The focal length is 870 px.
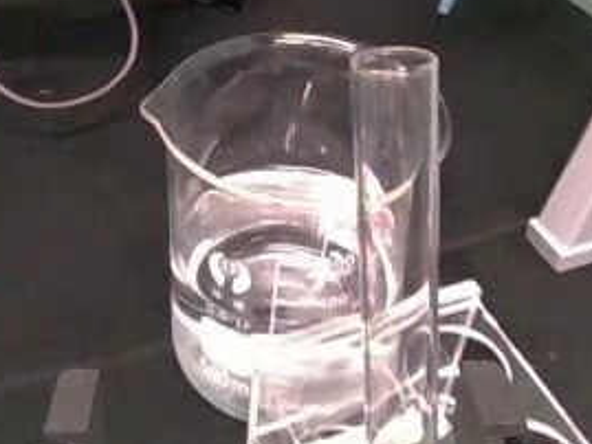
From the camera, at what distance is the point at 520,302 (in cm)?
39.5

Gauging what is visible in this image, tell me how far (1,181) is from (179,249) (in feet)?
0.54

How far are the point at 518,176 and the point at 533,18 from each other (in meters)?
0.16

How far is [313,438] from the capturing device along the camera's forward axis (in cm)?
31.6

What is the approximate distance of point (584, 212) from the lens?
38.9cm

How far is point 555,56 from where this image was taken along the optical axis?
54.3 cm

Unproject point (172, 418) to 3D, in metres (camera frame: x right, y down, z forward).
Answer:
(-0.047, 0.073, 0.332)

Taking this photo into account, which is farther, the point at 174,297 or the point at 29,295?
the point at 29,295

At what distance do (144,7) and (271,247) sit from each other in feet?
1.06

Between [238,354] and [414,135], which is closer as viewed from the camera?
[414,135]

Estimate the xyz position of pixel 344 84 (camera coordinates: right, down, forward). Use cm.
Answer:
(1.7, -5.0, 31.4)

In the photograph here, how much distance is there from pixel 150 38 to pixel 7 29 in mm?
89

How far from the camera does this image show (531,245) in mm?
421

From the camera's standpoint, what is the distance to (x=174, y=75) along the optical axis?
0.944 ft

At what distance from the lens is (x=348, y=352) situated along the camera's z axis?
29.0 centimetres

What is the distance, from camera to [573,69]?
1.751 feet

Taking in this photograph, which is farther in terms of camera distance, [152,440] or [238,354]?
[152,440]
